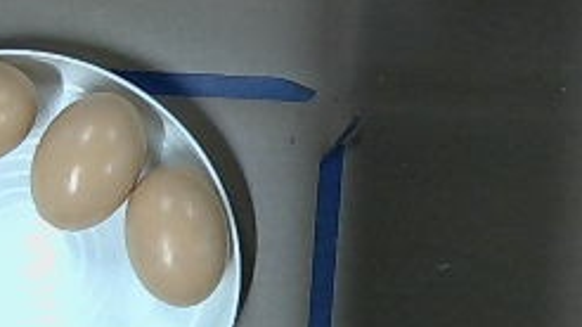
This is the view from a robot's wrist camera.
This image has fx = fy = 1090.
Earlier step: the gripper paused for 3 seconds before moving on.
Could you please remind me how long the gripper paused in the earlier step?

The gripper paused for 3 seconds.

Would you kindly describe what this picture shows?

Brown eggs sit in a shiny, round metal dish that is partly in view, beside strips of blue tape on a greyish-brown surface.

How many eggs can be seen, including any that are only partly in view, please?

There are three eggs in view.

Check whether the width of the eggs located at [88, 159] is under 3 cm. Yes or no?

No

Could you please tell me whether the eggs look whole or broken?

Whole and unbroken

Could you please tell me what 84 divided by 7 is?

84 divided by 7 is 12.

